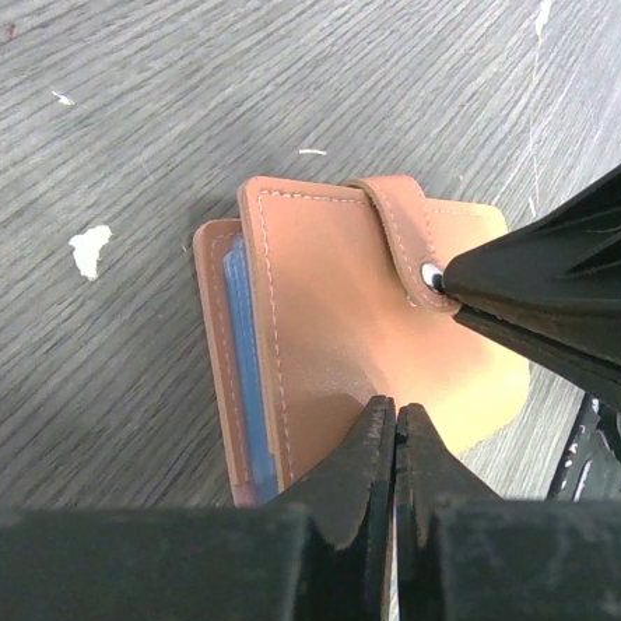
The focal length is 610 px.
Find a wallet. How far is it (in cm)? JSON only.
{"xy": [334, 332], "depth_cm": 13.8}
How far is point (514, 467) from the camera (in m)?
0.238
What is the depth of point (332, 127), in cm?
16.2
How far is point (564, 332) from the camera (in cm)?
12.2
